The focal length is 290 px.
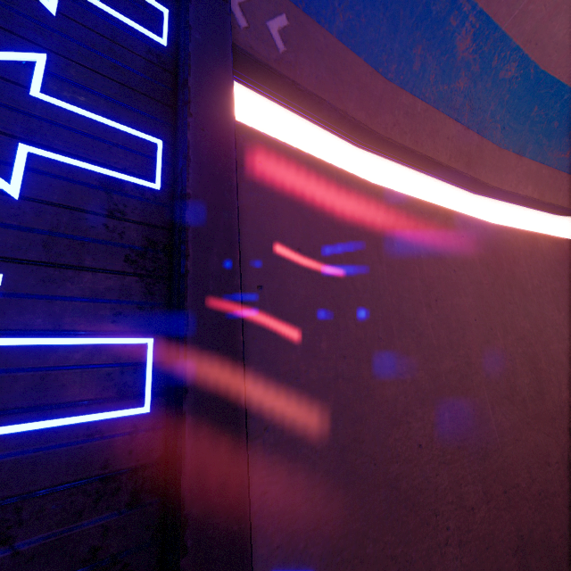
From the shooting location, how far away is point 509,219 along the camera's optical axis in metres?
7.67

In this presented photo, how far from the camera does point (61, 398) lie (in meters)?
1.40

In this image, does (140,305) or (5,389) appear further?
(140,305)

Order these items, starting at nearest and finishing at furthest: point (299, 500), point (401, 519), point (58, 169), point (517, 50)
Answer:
point (58, 169)
point (299, 500)
point (401, 519)
point (517, 50)

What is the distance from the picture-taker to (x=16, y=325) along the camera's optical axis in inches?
54.1

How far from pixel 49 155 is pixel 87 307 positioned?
912 mm

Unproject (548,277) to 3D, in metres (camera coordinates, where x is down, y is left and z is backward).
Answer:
(-0.21, -6.47, -7.03)

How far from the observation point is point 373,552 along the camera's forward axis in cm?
287

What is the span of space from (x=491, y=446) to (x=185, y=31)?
639 cm

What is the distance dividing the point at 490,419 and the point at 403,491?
2.30 m

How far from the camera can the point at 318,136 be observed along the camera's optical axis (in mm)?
4668

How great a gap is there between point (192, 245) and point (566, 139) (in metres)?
10.2

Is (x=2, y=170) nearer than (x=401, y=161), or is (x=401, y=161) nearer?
(x=2, y=170)

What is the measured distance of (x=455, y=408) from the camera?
4.25 metres

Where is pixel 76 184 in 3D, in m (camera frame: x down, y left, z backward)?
(-0.60, 1.25, -1.70)

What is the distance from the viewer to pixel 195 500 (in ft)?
4.73

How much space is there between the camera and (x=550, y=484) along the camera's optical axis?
16.1 feet

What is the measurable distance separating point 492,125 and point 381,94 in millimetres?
3275

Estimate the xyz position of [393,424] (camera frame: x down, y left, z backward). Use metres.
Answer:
(1.72, -1.34, -3.54)

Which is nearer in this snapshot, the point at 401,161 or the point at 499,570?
the point at 499,570

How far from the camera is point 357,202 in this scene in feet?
14.3

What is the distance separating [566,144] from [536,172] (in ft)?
4.07

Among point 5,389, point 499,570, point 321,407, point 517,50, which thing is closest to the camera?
point 5,389
